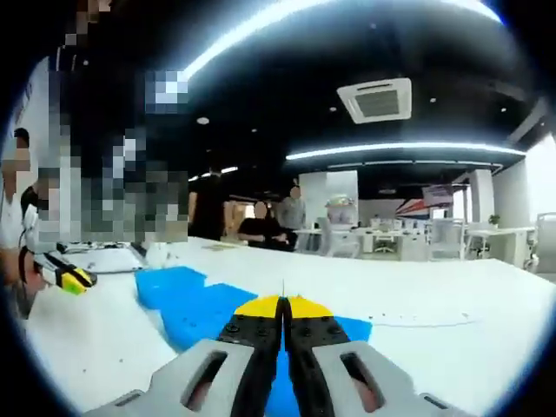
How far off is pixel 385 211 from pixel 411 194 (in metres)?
0.904

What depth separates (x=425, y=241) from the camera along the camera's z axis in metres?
2.110

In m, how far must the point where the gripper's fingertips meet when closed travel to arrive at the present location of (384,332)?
0.259

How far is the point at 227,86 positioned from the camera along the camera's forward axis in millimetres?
1964

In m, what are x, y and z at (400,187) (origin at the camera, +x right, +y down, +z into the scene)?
(3.175, -0.619, 4.214)

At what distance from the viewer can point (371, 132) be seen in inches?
111.58

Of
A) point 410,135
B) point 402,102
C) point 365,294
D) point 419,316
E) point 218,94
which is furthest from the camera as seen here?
point 410,135

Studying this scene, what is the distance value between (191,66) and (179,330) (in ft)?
7.462

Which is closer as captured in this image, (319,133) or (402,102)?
(402,102)

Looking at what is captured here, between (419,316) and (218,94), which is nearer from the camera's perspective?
(419,316)

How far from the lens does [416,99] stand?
1.647 m

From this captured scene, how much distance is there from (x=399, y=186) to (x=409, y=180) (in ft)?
1.211

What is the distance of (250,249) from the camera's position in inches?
44.39

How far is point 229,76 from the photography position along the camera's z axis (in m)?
1.771

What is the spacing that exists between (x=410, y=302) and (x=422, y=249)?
2561 millimetres

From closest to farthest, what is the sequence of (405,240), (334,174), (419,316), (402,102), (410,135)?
(419,316) → (402,102) → (405,240) → (410,135) → (334,174)

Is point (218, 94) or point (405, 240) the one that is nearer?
point (218, 94)

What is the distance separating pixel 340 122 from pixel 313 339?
318.0cm

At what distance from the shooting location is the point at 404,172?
4.161 meters

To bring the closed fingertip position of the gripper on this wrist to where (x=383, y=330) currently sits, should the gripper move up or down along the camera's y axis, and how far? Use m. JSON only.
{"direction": "down", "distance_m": 0.164}

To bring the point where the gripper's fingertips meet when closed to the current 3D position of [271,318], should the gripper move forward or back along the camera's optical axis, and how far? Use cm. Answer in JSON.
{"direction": "back", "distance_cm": 4.8}

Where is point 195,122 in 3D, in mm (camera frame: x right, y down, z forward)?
(-1589, -1609, 2800)

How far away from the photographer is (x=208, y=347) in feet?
0.158

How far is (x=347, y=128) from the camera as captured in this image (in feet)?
9.294

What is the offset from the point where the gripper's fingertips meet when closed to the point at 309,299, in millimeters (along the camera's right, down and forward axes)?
(57, 171, 295)

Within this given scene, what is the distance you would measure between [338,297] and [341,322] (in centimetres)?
21.4

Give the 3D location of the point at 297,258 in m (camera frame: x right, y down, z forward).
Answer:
(0.076, 0.250, 0.923)
